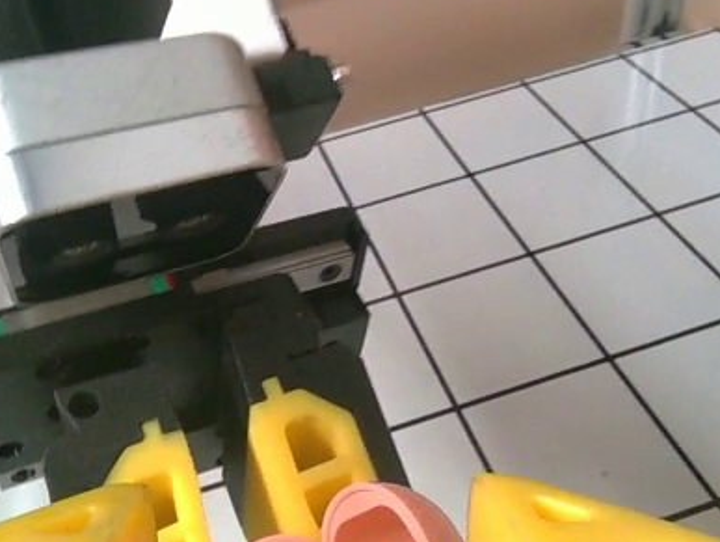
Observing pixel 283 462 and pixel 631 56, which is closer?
pixel 283 462

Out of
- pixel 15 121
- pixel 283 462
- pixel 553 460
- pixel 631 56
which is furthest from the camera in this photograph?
pixel 631 56

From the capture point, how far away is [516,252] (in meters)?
0.539

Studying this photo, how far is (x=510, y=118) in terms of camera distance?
654 millimetres

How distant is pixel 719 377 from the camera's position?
0.451 metres

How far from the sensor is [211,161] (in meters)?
0.097

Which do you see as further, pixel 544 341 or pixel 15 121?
pixel 544 341

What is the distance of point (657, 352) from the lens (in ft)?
1.533

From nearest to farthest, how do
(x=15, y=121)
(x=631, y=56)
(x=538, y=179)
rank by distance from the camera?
(x=15, y=121) → (x=538, y=179) → (x=631, y=56)

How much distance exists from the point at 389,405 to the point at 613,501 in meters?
0.133

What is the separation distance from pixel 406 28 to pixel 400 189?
197mm

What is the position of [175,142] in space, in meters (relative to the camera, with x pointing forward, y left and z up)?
(0.096, 0.025, 0.017)

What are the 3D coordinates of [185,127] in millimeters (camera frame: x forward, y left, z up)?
(97, 24, 19)

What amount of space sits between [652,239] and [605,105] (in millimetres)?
170

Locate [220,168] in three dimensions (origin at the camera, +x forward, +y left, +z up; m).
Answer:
(0.097, 0.019, 0.014)

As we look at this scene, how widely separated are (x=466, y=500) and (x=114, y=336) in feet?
1.003

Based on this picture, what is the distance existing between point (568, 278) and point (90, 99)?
1.503 feet

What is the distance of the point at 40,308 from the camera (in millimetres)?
143

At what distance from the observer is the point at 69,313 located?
14.3 centimetres

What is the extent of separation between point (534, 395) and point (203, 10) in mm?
377

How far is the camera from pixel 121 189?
0.092m

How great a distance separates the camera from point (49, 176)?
0.089 meters

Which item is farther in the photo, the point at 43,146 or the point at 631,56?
the point at 631,56
